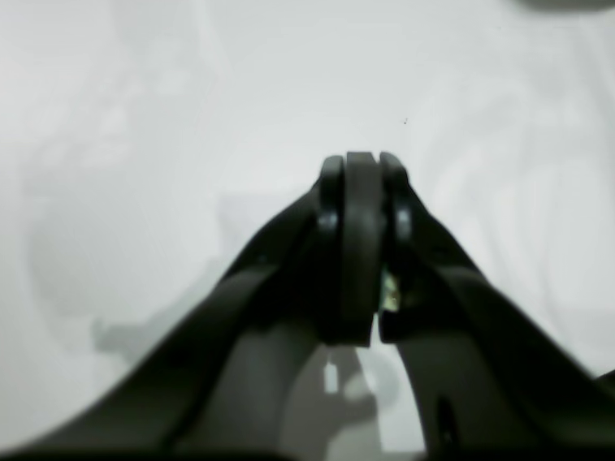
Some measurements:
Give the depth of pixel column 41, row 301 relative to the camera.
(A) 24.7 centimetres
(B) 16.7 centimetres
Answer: A
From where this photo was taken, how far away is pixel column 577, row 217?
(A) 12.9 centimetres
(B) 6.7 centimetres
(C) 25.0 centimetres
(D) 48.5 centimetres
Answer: C
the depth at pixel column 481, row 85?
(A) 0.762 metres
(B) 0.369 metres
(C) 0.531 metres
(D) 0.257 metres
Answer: D
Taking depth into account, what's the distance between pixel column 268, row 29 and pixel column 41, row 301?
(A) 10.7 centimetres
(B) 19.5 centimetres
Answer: B
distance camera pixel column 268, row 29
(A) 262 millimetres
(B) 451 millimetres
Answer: A
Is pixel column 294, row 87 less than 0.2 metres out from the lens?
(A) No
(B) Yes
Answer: A
